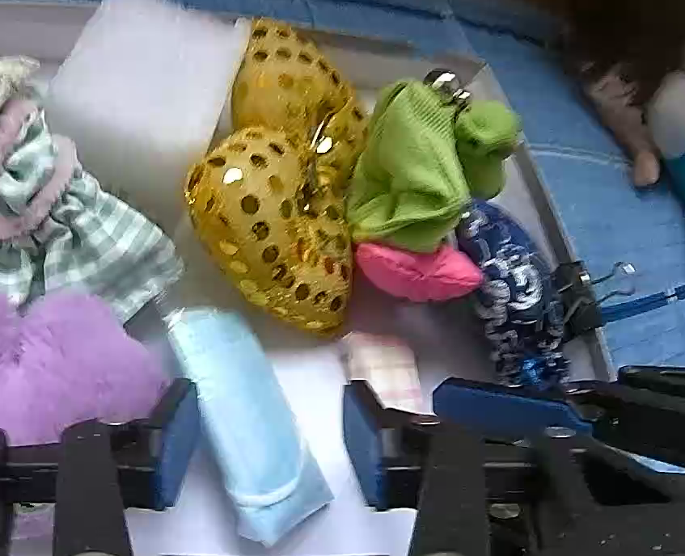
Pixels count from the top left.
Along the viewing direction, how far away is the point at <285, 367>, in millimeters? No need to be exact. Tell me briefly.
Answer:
Approximately 215 mm.
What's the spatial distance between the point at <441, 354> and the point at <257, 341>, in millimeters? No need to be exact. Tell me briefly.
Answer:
I get 82 mm.
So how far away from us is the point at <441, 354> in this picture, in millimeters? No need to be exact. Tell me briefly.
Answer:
I'd estimate 247 mm.
